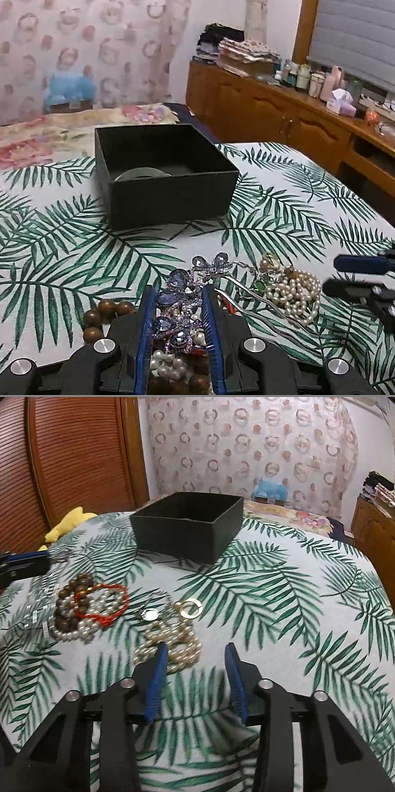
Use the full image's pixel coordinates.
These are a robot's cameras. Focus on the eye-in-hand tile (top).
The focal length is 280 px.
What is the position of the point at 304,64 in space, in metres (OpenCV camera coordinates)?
(0.774, -0.966, 1.714)

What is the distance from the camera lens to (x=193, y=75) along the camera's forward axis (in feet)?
7.137

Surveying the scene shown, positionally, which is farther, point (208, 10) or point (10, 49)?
point (208, 10)

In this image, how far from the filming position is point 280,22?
5.766ft

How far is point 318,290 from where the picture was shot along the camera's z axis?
223 millimetres

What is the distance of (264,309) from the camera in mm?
209

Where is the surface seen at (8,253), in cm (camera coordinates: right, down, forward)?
(-17.0, 4.7, 20.3)

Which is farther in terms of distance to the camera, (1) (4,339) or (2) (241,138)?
(2) (241,138)

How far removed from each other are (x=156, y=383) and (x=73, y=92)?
1.992 metres

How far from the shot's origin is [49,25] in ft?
4.767

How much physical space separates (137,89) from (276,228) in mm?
2031

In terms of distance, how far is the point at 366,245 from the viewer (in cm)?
30.6

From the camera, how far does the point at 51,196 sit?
0.921ft

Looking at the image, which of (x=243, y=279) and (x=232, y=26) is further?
(x=232, y=26)

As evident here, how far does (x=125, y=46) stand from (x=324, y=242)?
81.14 inches

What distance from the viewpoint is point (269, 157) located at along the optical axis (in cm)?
46.5

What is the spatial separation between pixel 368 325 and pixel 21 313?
301mm
